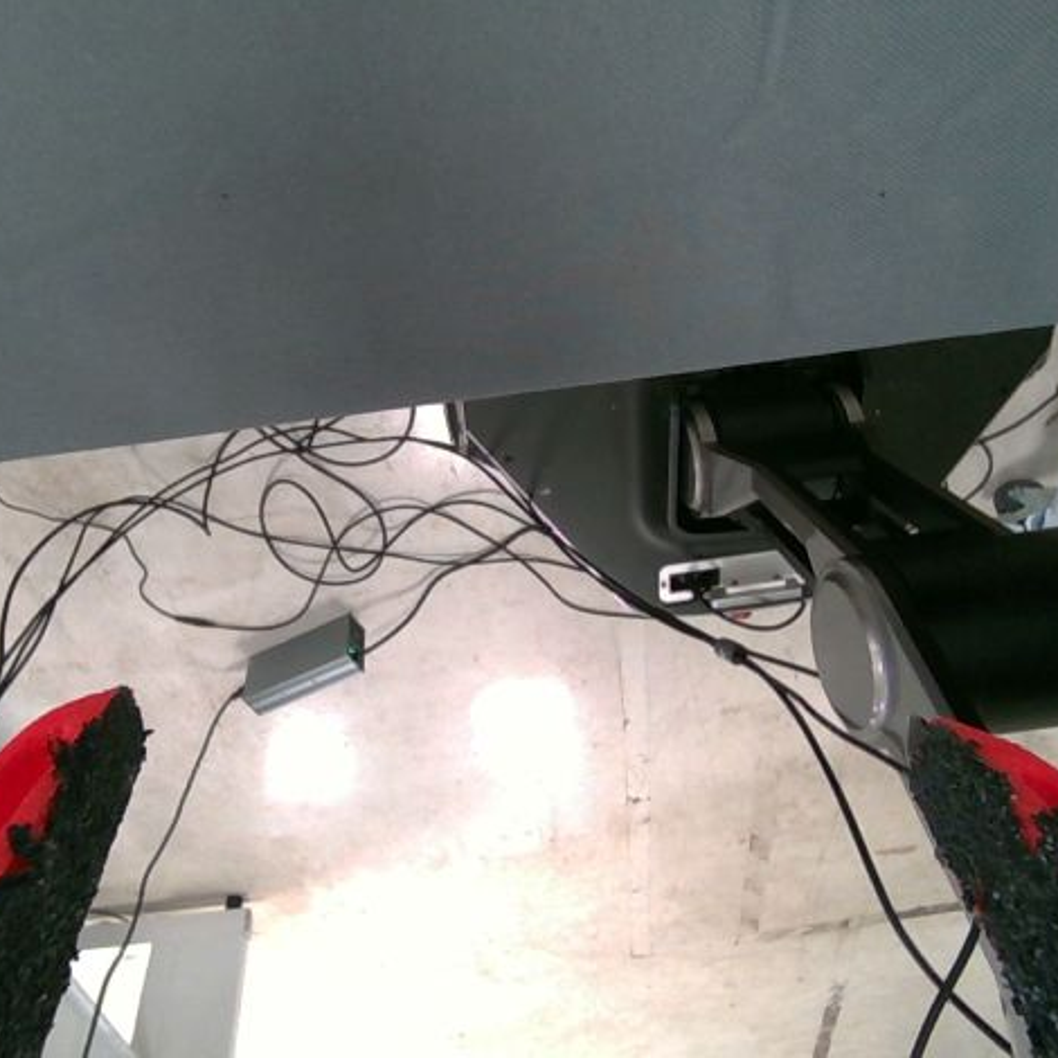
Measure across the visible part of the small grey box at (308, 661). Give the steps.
Actual span: about 21.4 cm
Edge pixels: (243, 691), (362, 638)
Span in pixels = sqrt((362 - 243)^2 + (691 - 638)^2) = 130 px
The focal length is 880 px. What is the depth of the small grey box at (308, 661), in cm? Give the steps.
Depth = focal length * actual span / span in pixels = 880 * 21.4 / 130 = 144.9 cm
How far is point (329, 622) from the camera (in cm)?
142.0
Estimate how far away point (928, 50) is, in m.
0.191
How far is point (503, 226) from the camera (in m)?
0.208
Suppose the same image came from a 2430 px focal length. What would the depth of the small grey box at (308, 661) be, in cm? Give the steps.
Depth = focal length * actual span / span in pixels = 2430 * 21.4 / 130 = 400.0 cm
